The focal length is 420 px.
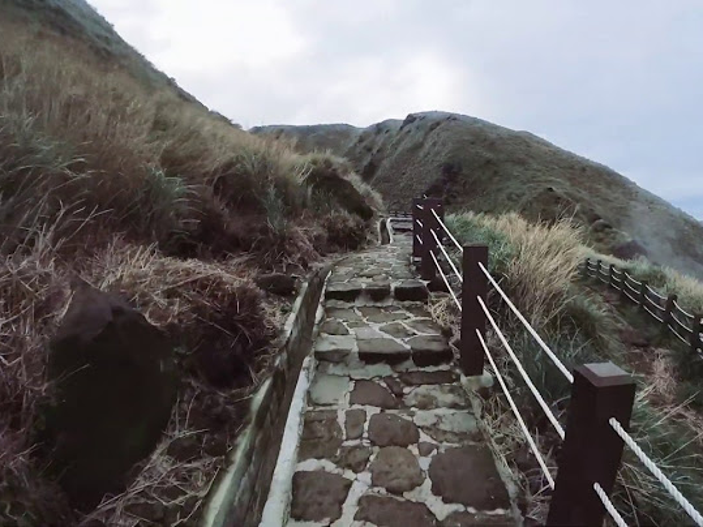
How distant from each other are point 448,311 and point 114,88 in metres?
4.54

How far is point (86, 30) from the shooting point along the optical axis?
11364 mm

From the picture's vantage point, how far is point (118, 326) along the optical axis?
1811 mm

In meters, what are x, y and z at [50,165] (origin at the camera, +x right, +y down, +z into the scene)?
(-1.72, -0.57, 2.59)

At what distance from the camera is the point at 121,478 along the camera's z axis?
171cm

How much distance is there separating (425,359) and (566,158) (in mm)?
40415

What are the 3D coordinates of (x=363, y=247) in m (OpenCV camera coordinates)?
(0.26, -0.32, 8.17)

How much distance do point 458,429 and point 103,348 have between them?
2.22m

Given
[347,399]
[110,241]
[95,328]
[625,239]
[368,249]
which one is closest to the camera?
[95,328]

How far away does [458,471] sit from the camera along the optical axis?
8.21ft

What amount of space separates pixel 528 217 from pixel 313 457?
28507 millimetres

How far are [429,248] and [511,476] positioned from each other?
3.04 m

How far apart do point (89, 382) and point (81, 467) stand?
0.30 meters

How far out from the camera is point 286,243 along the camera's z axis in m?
5.01

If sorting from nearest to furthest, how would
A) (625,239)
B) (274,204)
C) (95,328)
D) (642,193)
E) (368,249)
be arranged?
(95,328) → (274,204) → (368,249) → (625,239) → (642,193)

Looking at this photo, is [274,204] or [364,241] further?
[364,241]

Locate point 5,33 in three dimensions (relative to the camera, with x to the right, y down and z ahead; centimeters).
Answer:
(-347, -233, 460)

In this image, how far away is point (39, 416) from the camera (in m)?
1.59

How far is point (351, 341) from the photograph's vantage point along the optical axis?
398cm

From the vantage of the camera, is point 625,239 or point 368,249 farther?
point 625,239

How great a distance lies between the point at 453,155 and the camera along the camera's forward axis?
38.7m

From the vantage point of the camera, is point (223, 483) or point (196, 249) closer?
point (223, 483)

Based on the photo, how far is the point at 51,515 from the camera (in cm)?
148
